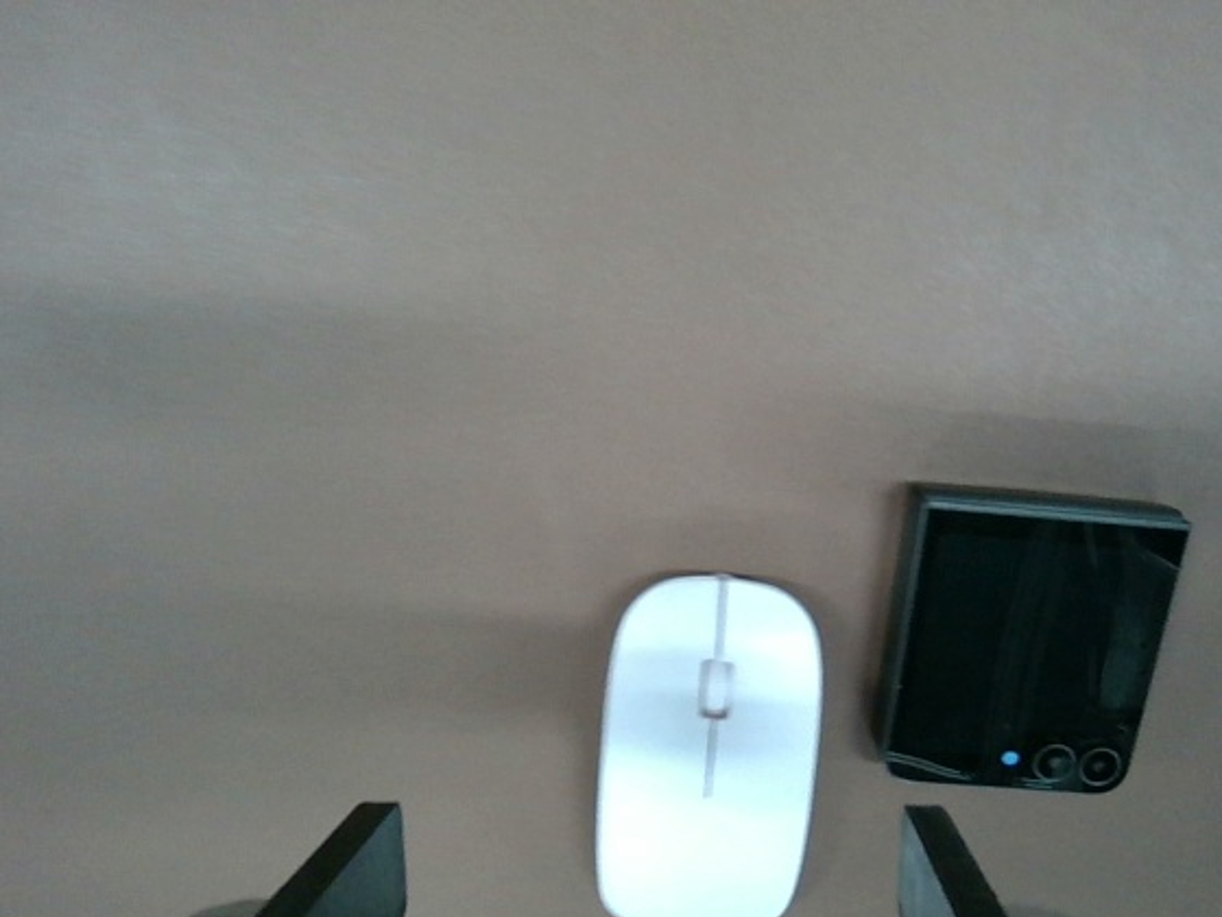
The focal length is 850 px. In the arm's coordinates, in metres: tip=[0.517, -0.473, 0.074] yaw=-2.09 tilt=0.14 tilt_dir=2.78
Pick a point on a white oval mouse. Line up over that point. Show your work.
White oval mouse: pixel (710, 721)
Spot straight below the gripper: (660, 722)
Error right in the picture ≈ 0.013 m
Error up in the picture ≈ 0.001 m
Picture right, in the arm's axes = (cos(yaw), sin(yaw)) = (cos(-2.09), sin(-2.09)) = (-0.496, -0.868)
Picture up, in the arm's axes = (-sin(yaw), cos(yaw)) = (0.868, -0.496)
Move = error right * picture right + error up * picture up = 0.013 * (-0.496, -0.868) + 0.001 * (0.868, -0.496) = (-0.006, -0.012) m
New position = tip + move = (0.517, -0.473) + (-0.006, -0.012) = (0.511, -0.485) m
Length of the move = sqrt((-0.006)^2 + (-0.012)^2) = 0.013 m
Lined up before moving (within 0.02 m)? 0.013 < 0.02, so yes
